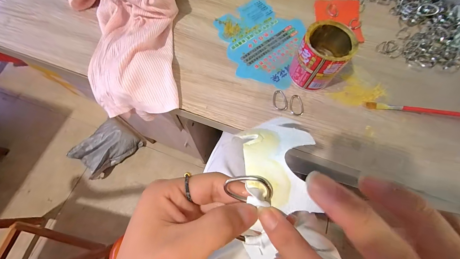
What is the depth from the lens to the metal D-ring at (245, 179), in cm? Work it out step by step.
Edge pixels: (223, 188), (272, 189)
Physical span across the line of sight ≈ 3.0 cm
Span in the image = sqrt((272 - 223)^2 + (189 - 188)^2) = 49 px
Focal length ≈ 190 px
Distance = focal length * physical span / span in the image = 190 * 3.0 / 49 = 11.6 cm
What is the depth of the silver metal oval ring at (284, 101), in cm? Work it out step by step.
Edge pixels: (280, 90), (280, 110)
Physical span across the line of sight ≈ 3.0 cm
Span in the image = 110 - 90 = 20 px
Distance = focal length * physical span / span in the image = 190 * 3.0 / 20 = 28.5 cm
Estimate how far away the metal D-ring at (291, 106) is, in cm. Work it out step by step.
Edge pixels: (294, 94), (297, 115)
Physical span across the line of sight ≈ 3.2 cm
Span in the image = sqrt((297 - 294)^2 + (115 - 94)^2) = 21 px
Distance = focal length * physical span / span in the image = 190 * 3.2 / 21 = 29.0 cm
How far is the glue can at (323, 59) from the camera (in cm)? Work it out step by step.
Edge pixels: (340, 23), (307, 90)
Physical span across the line of sight ≈ 10.5 cm
Span in the image = sqrt((340 - 307)^2 + (90 - 23)^2) = 75 px
Distance = focal length * physical span / span in the image = 190 * 10.5 / 75 = 26.6 cm
